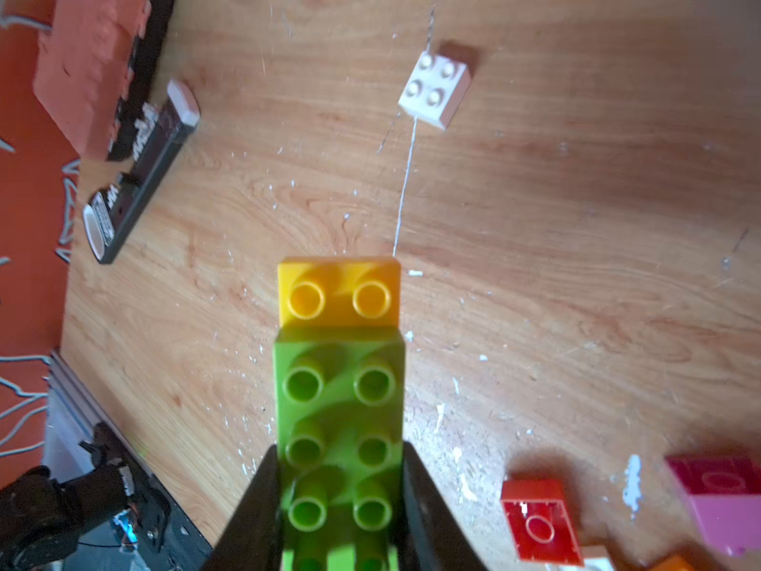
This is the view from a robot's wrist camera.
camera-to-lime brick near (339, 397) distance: 7.5 cm.
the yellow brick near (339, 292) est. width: 1.5 cm.
